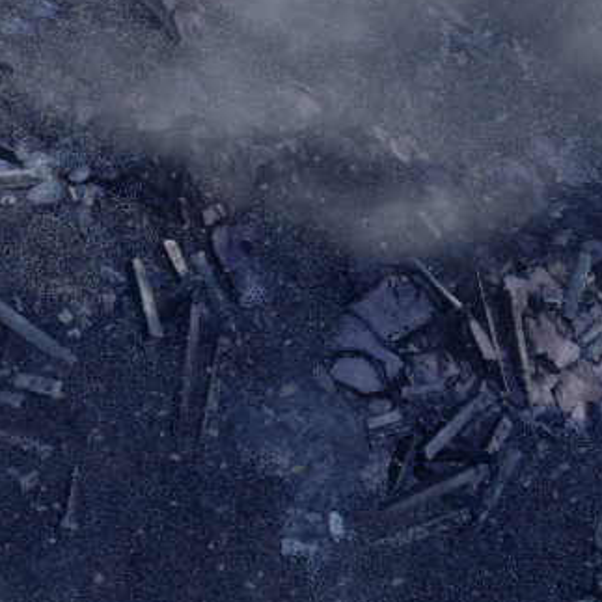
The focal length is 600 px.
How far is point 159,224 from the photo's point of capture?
811 cm

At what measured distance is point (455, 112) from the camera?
452 inches

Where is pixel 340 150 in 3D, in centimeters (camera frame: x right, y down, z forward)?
(57, -229, 947)

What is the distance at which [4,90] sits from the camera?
334 inches

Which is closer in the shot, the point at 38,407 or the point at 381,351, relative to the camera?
the point at 38,407

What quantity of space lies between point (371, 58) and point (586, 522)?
8605mm

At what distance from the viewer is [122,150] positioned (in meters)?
8.57

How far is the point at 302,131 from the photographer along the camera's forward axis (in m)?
9.58

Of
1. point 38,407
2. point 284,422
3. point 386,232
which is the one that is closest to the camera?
point 38,407

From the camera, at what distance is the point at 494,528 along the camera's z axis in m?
7.35

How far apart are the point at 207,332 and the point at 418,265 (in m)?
3.52

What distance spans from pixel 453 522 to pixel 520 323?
346 centimetres

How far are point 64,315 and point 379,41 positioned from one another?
836cm

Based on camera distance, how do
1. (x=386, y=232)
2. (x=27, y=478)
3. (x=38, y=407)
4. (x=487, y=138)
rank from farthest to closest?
(x=487, y=138) → (x=386, y=232) → (x=38, y=407) → (x=27, y=478)

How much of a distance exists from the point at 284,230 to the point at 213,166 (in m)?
1.37

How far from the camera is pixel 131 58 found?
9.39 meters

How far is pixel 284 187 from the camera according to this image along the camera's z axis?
9132 mm

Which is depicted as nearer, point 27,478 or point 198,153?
point 27,478

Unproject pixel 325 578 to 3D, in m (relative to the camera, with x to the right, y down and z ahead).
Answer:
(0.27, 3.23, 6.71)

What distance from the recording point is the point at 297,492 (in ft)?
23.5

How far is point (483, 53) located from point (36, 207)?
960cm

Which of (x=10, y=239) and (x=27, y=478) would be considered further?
(x=10, y=239)

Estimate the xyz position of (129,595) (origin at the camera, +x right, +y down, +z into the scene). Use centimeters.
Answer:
(-179, 308, 589)
